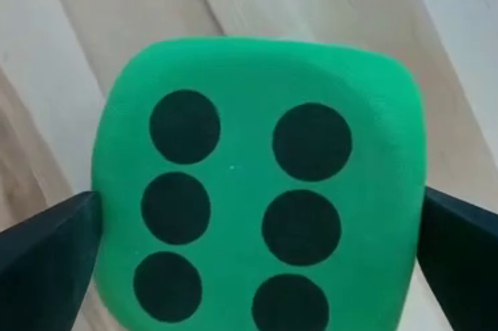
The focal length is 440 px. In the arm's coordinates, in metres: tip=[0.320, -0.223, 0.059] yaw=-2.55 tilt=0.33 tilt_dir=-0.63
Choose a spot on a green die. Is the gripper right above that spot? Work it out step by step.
Green die: pixel (258, 164)
Where the gripper would land: (264, 215)
Offset right in the image ≈ -0.001 m
Offset up in the image ≈ 0.014 m
Image right, in the arm's axes = (cos(yaw), sin(yaw)) = (cos(-2.55), sin(-2.55)) = (-0.830, -0.558)
Image up, in the arm's axes = (-sin(yaw), cos(yaw)) = (0.558, -0.830)
Move = offset right · image right + offset up · image up = -0.001 · (-0.830, -0.558) + 0.014 · (0.558, -0.830) = (0.009, -0.011) m
Goal = tip + move = (0.320, -0.223) + (0.009, -0.011) = (0.329, -0.234) m
Distance to move = √(0.009² + (-0.011)²) = 0.014 m
Lined up (within 0.02 m)? 0.014 < 0.02, so yes
